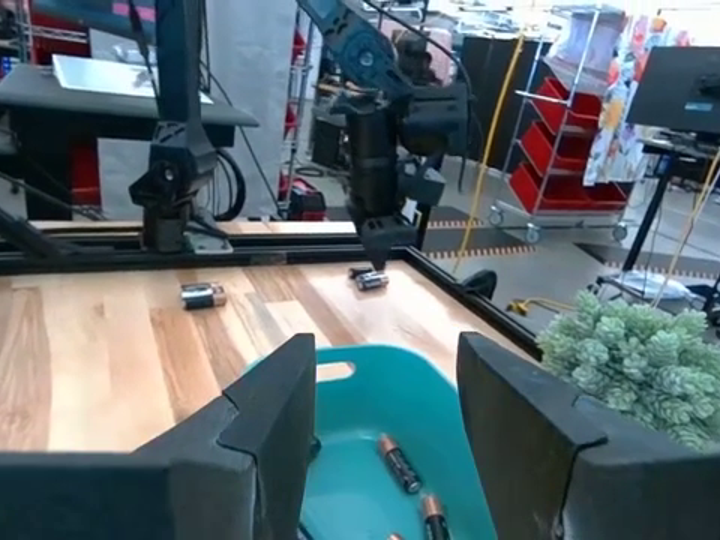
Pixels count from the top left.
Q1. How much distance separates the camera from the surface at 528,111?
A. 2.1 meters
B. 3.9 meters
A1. B.

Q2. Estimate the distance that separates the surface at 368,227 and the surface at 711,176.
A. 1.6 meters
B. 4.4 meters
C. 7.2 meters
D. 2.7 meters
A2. D.

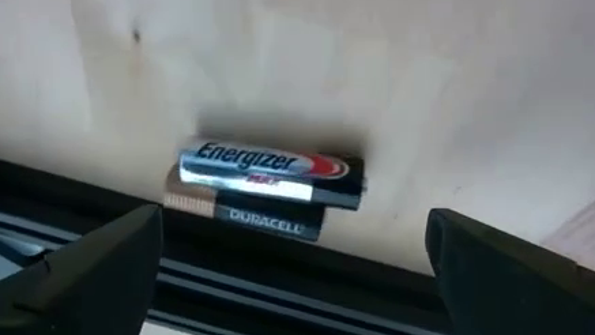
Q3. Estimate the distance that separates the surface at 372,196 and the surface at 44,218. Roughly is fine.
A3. 0.1 meters.

